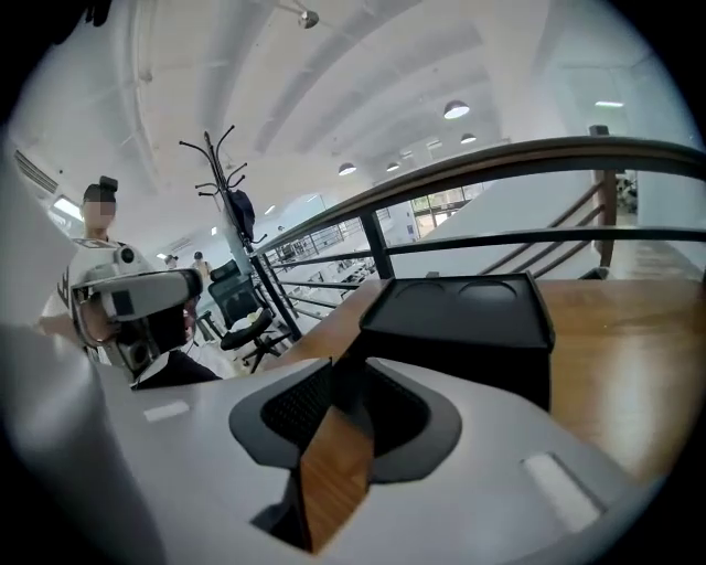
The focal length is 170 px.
Quick one: depth of the container at pixel (464,313)?
A: 19.2 centimetres B: 33.0 centimetres
A
From this vantage point, how far off is the spot at (447,173)?
A: 72.4 centimetres B: 152.8 centimetres C: 34.3 centimetres D: 16.2 centimetres
C
I want to know how far the spot at (394,307) is from the camera.
A: 131.1 centimetres B: 77.0 centimetres C: 45.2 centimetres D: 26.5 centimetres
D
Determine whether the spot at (391,147) or the spot at (338,342) is closer to the camera.
A: the spot at (338,342) B: the spot at (391,147)
A
Quick one: the spot at (488,267) nearer the lens than the spot at (356,140)?
A: Yes B: No
A
I'm wondering how far the spot at (394,307) is from the container at pixel (464,313).
A: 10.8 centimetres B: 5.7 centimetres
A
